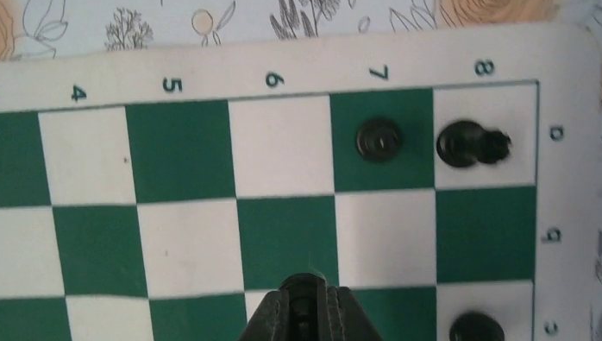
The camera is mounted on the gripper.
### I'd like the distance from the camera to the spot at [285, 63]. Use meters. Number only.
0.134

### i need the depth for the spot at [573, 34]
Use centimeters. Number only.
12.8

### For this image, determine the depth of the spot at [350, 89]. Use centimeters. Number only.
13.4

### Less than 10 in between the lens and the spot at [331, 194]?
Yes

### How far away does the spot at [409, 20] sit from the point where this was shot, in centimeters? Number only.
13.1

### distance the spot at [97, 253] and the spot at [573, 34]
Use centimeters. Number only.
19.3

